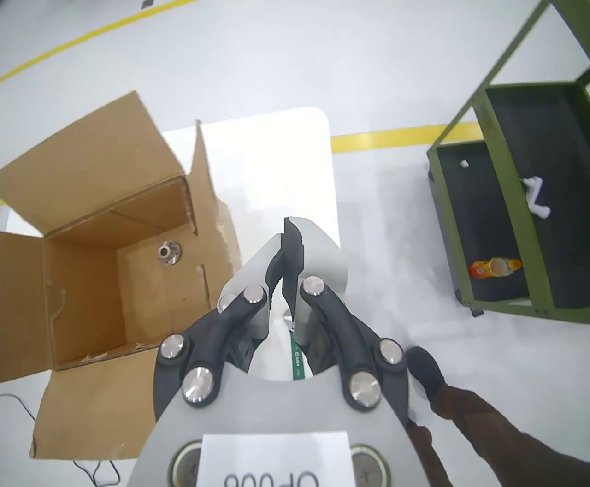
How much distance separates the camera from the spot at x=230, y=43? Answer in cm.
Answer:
140.1
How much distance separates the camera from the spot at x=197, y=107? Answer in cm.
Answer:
132.2
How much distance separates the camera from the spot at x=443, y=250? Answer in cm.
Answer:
96.4
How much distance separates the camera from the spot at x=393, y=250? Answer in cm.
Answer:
99.6
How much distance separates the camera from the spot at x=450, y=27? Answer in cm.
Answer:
122.8
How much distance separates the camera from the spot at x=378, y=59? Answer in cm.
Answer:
123.6
